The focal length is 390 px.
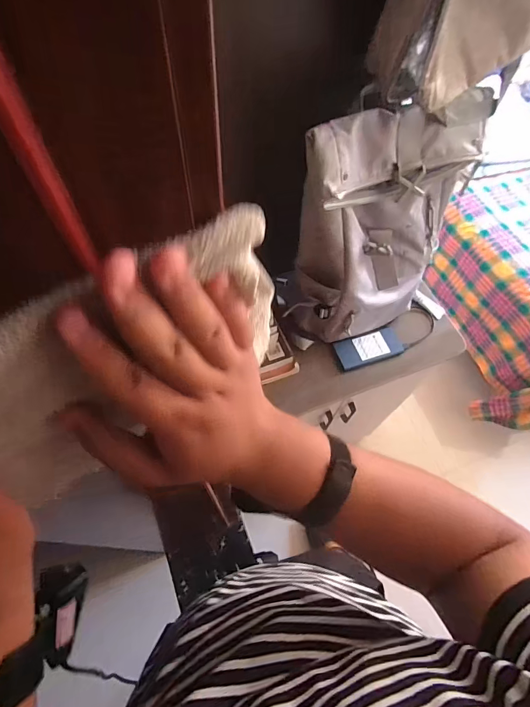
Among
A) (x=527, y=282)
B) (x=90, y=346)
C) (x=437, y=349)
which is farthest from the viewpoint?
(x=527, y=282)

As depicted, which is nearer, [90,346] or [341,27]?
[90,346]

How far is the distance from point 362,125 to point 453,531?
0.530 metres

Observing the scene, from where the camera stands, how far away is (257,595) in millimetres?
394

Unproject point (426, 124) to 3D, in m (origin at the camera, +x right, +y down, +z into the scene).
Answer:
(0.248, -0.352, 0.600)

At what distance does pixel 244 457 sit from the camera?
259 millimetres

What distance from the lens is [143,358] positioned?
0.184 meters

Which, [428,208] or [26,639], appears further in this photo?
[428,208]

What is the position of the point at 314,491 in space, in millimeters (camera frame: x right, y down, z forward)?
(36, 100, 283)

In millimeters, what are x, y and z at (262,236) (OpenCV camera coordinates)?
(-1, -58, 193)

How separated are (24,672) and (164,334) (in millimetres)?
268

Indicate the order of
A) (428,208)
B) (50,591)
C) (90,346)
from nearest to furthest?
(90,346)
(50,591)
(428,208)

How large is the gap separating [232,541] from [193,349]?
59.06 inches

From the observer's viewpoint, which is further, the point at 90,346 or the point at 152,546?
the point at 152,546

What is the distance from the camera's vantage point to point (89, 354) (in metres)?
0.170

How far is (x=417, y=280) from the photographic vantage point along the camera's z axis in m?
0.835

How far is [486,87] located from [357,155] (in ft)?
0.856

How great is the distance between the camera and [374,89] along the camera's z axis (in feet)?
1.954

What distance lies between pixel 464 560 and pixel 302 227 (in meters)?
0.563

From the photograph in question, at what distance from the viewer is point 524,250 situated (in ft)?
5.107

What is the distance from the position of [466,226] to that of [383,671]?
1.770 metres

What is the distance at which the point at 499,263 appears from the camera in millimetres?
1582

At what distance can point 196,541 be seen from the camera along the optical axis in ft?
4.974
